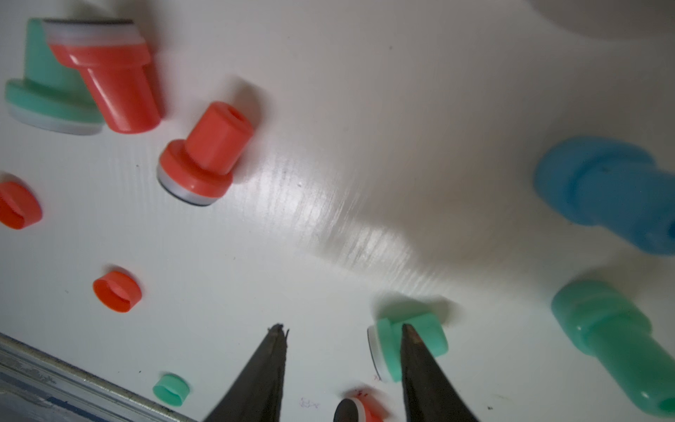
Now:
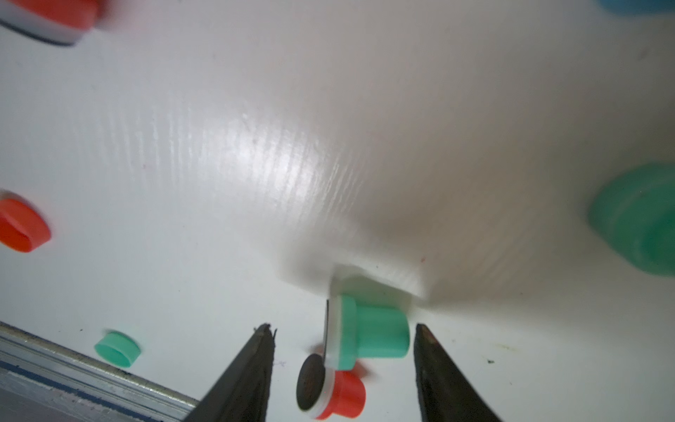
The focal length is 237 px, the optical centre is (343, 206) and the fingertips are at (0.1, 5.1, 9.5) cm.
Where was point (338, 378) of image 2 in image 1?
[368, 419]
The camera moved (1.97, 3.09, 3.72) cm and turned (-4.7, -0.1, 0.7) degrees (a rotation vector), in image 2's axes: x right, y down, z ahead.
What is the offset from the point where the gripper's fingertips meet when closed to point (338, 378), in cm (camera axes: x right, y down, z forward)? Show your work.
Same point in image 1: (368, 419)
Lens distortion: small
With the camera's turn undone = (368, 419) rotated by (4.7, 0.1, -0.7) degrees = (369, 386)
Shift in x = 369 - 338 = 31 px
Pixels from centre = 369 - 343 = 26 px
Depth = (focal length * move right - pixels from centre * move ahead) / shift = (237 * 1.97 - 26 * 3.72) / 31 = (466.89 - 96.72) / 31 = 370.17 / 31 = 11.9 cm
Right of the camera: about -0.2 cm
Down from the camera: about 8.1 cm
Offset = (right, down, depth) - fingertips = (-0.2, 8.1, 11.9) - (0.1, 5.1, 9.5) = (-0.3, 3.0, 2.4) cm
Is that point where the fingertips would close? no
